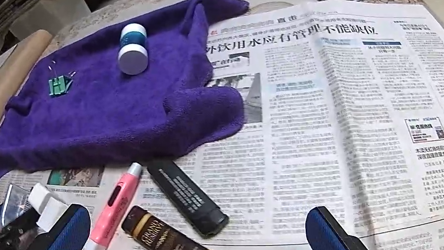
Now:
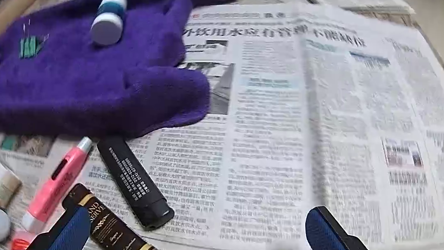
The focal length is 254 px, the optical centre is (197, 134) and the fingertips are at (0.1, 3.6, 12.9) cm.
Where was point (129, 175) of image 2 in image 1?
[183, 191]
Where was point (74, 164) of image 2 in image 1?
[128, 189]
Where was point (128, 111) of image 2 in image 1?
[170, 133]
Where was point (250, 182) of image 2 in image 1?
[292, 180]
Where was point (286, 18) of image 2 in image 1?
[299, 20]
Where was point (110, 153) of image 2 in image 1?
[161, 173]
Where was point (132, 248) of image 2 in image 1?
out of view
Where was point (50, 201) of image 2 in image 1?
[109, 226]
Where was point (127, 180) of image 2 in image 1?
[181, 195]
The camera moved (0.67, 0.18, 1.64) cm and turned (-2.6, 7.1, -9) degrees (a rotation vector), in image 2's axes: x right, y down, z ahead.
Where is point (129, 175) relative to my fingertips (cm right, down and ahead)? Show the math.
In image 1: (183, 191)
Lens distortion: too large to triangulate
Depth by eye ~ 16.2 cm
Right of the camera ~ -4.5 cm
Down from the camera ~ 2.7 cm
Offset = (right, down, depth) - fingertips = (-4.5, 2.7, 16.2) - (0.1, 3.6, 12.9) = (-4.6, -0.9, 3.3) cm
Between the fingers? no
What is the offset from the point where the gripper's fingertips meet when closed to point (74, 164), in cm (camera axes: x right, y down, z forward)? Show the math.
In image 1: (128, 189)
Lens distortion: too large to triangulate
Depth by eye ~ 17.4 cm
Right of the camera ~ -9.3 cm
Down from the camera ~ 2.3 cm
Offset = (right, down, depth) - fingertips = (-9.3, 2.3, 17.4) - (0.1, 3.6, 12.9) = (-9.4, -1.3, 4.5) cm
Between the fingers? no
